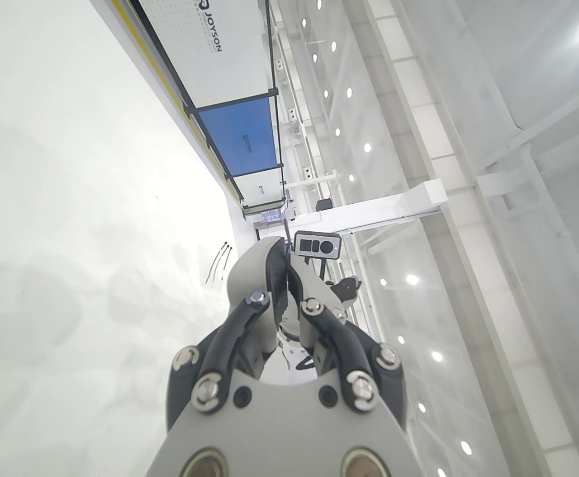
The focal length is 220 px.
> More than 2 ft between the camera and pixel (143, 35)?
Yep.
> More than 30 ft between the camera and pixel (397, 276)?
Nope.
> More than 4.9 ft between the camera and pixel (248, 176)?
Yep.
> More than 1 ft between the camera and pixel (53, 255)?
Nope.
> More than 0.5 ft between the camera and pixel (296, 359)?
Yep.
